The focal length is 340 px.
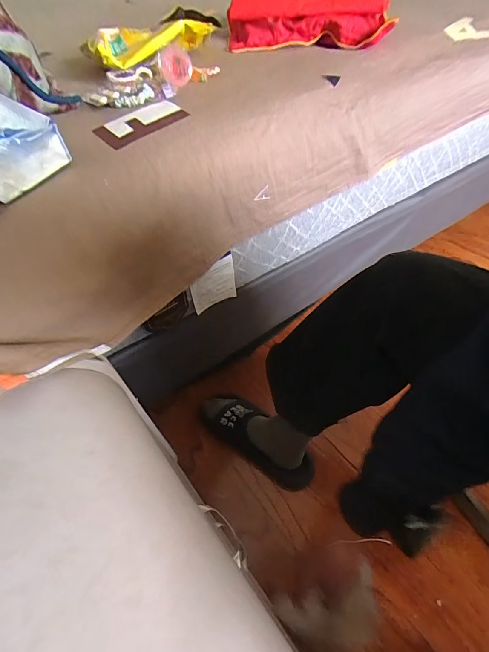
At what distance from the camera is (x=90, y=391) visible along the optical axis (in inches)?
13.83

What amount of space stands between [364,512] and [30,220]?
1.594ft

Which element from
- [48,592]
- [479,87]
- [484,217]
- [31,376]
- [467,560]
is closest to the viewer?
[48,592]

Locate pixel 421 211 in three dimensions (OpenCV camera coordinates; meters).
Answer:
(0.419, -0.266, 0.808)

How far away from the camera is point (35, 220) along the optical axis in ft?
1.196

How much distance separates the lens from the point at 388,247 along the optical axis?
823 millimetres

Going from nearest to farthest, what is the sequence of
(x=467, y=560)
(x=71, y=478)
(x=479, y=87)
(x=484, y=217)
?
1. (x=71, y=478)
2. (x=467, y=560)
3. (x=479, y=87)
4. (x=484, y=217)

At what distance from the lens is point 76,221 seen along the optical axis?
380 millimetres

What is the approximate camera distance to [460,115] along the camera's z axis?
2.182 ft

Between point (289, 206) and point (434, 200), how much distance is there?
1.557 ft

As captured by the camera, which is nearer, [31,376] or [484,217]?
[31,376]

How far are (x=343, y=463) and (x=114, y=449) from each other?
54.9 centimetres

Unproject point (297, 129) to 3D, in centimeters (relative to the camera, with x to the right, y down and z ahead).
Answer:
(7.6, -27.3, 50.0)

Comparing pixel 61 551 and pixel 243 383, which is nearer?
pixel 61 551

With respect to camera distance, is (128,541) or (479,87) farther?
(479,87)

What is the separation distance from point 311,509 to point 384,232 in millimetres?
612

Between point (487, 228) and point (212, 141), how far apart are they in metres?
1.096

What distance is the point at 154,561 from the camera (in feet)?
0.776

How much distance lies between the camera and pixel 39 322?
36.9 centimetres

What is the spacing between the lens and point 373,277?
42.5 centimetres

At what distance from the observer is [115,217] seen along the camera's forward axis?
0.397 meters

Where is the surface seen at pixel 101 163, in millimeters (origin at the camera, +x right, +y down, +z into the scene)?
(-153, -173, 392)

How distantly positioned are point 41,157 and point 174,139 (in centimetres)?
14.5
